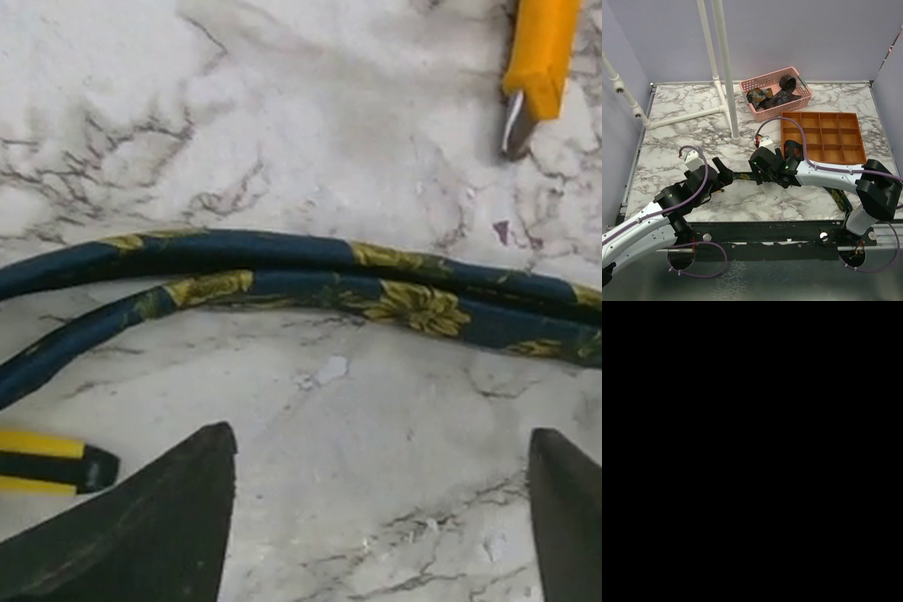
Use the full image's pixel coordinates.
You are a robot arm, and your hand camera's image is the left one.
Tell me the distance from the viewpoint to the spot at pixel column 495, row 315. [centimeters] Answer in JSON.

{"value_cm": 25.2}

The spot at pixel column 347, row 333 — depth in centimeters? Answer in JSON.

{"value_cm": 26.9}

Depth of the yellow label at column 33, row 442 from the viewer in centimeters? Answer in JSON.

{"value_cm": 22.0}

Give the depth of the spot at pixel column 23, row 143 relative to the camera. [centimeters] Answer in JSON.

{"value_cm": 23.1}

Would you say the spot at pixel column 406, row 597 sits under 48 cm away from the camera? Answer in JSON.

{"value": true}

What depth does the camera see the spot at pixel column 250, row 203 at in centimeters? Answer in JSON.

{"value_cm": 25.6}

What distance separates the spot at pixel column 31, row 17 from the camera in centimeters? Answer in JSON.

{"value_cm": 23.4}

is the spot at pixel column 168, row 390 closer than 60 cm to the camera
Answer in JSON.

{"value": true}

